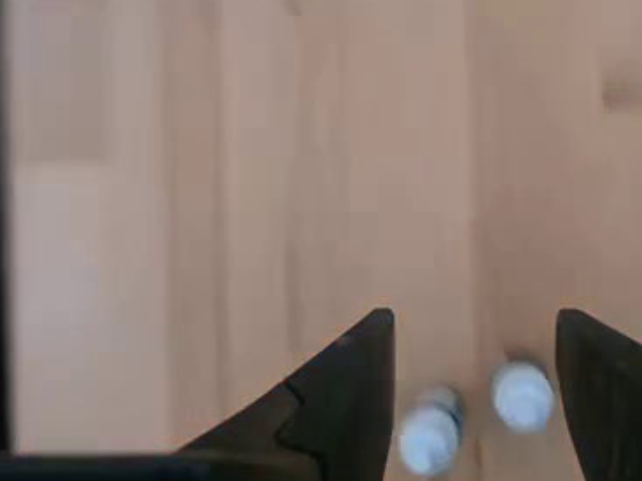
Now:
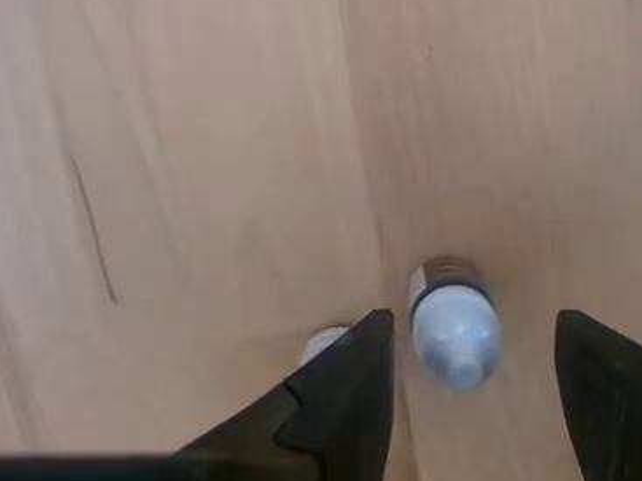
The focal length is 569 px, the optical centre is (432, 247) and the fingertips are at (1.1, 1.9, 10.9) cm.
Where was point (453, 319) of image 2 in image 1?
[521, 384]
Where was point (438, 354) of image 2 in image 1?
[507, 408]
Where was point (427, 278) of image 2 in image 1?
[508, 358]
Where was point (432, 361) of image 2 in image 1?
[503, 413]
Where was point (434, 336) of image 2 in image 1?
[507, 396]
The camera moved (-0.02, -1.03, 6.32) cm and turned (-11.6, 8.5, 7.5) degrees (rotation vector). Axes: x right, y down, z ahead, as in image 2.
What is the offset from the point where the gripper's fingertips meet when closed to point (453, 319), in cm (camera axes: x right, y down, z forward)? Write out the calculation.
In image 1: (521, 384)
Lens distortion: small
Without the rotation = (521, 384) rotated by (11.6, -8.5, -7.5) degrees = (444, 259)
Shift in y = 259 - 319 = -60 px
Pixels from centre = 259 - 247 = 12 px
Depth = (focal length * move down - pixels from centre * move ahead) / shift = (569 * (-1.03) - 12 * 6.32) / (-60) = (-586.07 - 75.84) / (-60) = -661.91 / (-60) = 11.0 cm
Right of the camera = (x - centre x) * depth / focal length = (453 - 432) * 11.0 / 569 = 0.4 cm
Down from the camera = (y - centre y) * depth / focal length = (319 - 247) * 11.0 / 569 = 1.4 cm
Offset = (right, down, depth) - fingertips = (0.4, 1.4, 11.0) - (1.1, 1.9, 10.9) = (-0.7, -0.5, 0.1) cm
Between the fingers? yes
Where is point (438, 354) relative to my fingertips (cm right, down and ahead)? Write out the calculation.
In image 1: (507, 408)
Lens distortion: small
Without the rotation = (507, 408) rotated by (11.6, -8.5, -7.5) degrees = (433, 283)
Shift in y = 283 - 354 = -71 px
Pixels from centre = 283 - 247 = 36 px
Depth = (focal length * move down - pixels from centre * move ahead) / shift = (569 * (-1.03) - 36 * 6.32) / (-71) = (-586.07 - 227.52) / (-71) = -813.59 / (-71) = 11.5 cm
Right of the camera = (x - centre x) * depth / focal length = (438 - 432) * 11.5 / 569 = 0.1 cm
Down from the camera = (y - centre y) * depth / focal length = (354 - 247) * 11.5 / 569 = 2.2 cm
Offset = (right, down, depth) - fingertips = (0.1, 2.2, 11.5) - (1.1, 1.9, 10.9) = (-1.0, 0.3, 0.6) cm
Between the fingers? yes
